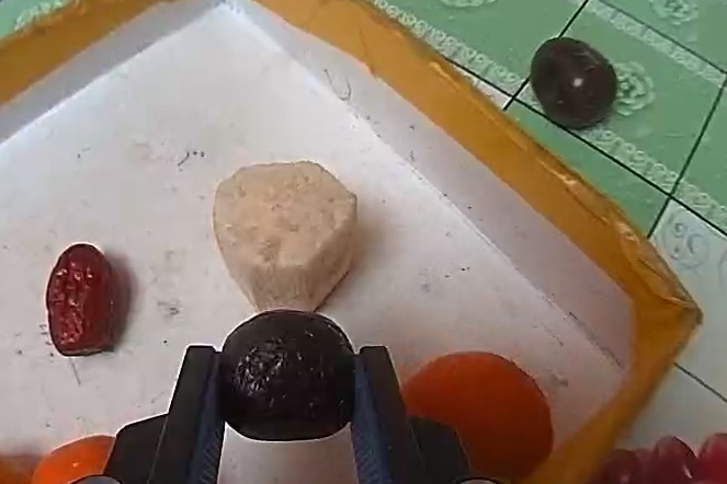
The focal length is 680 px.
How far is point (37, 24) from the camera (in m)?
0.198
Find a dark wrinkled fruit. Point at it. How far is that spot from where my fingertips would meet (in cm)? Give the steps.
Where the fingertips would meet: at (283, 378), depth ≈ 12.9 cm
Dark wrinkled fruit: at (290, 377), depth ≈ 11.5 cm
Forward = object depth - fingertip depth = 11.5 - 12.9 = -1.4 cm
Right of the fingertips ≈ 0.1 cm
Down from the fingertips ≈ -0.4 cm
Distance = √(forward² + right² + down²) = √((-1.4)² + 0.1² + (-0.4)²) = 1.5 cm
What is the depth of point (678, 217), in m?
0.172
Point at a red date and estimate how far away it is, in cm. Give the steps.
Pixel: (87, 300)
Edge pixels: (84, 244), (84, 356)
Span in pixels = 356 - 244 = 112 px
Actual span ≈ 2.9 cm
Depth = focal length × actual span / span in pixels = 680 × 2.9 / 112 = 17.6 cm
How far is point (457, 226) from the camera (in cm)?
17.8
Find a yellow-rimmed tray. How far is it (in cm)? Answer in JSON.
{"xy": [602, 218], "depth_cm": 12.9}
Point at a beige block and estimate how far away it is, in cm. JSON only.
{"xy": [284, 234], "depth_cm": 14.9}
